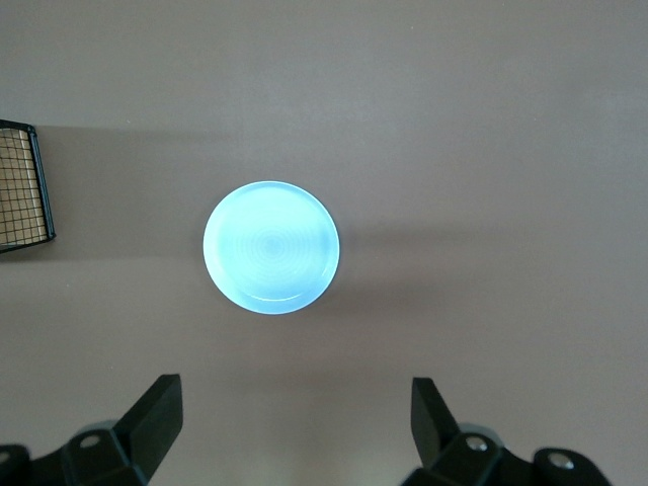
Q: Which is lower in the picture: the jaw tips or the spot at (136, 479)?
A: the spot at (136, 479)
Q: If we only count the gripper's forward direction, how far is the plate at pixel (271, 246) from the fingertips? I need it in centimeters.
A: 38.9 centimeters
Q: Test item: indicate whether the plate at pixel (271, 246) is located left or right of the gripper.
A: left
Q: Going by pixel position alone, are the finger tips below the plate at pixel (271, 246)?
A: yes
